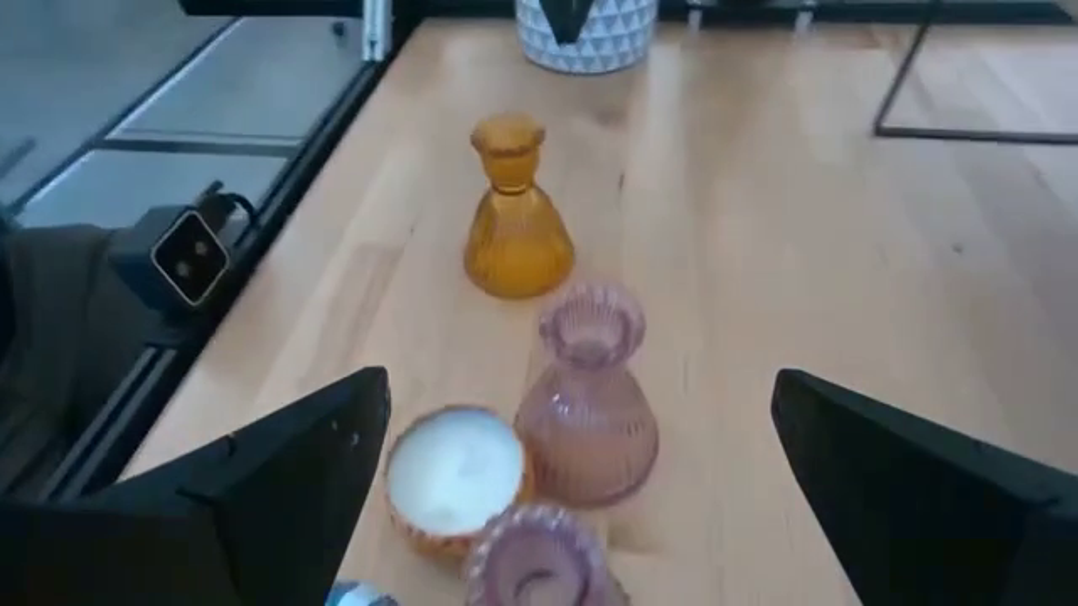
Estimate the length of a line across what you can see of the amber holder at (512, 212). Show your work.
Actual size ~ 10.2 cm
Opposite edges: (519, 113), (519, 298)
Size in pixels = 298 - 113 = 185 px
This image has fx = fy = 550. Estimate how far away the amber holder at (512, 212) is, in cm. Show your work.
Depth = focal length * actual size / size in pixels = 550 * 10.2 / 185 = 30.3 cm
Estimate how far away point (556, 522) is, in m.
0.16
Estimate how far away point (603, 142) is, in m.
0.43
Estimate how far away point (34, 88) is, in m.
2.37
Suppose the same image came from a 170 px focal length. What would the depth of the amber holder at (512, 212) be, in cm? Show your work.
Depth = focal length * actual size / size in pixels = 170 * 10.2 / 185 = 9.4 cm
